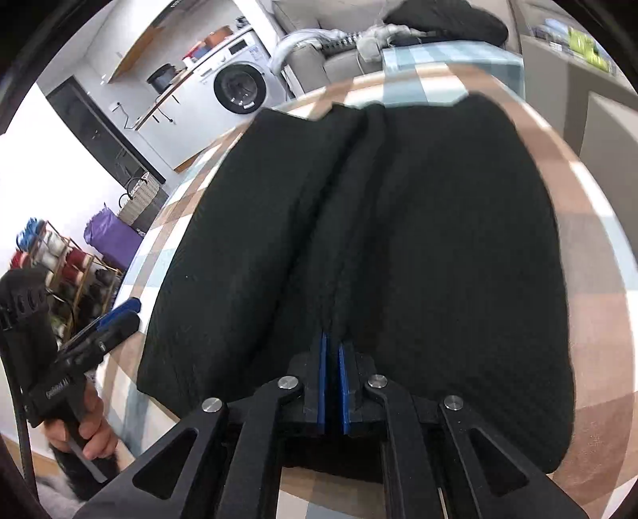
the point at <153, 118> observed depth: 174cm.
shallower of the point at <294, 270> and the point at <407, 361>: The point at <407, 361>.
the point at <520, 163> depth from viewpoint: 12cm.
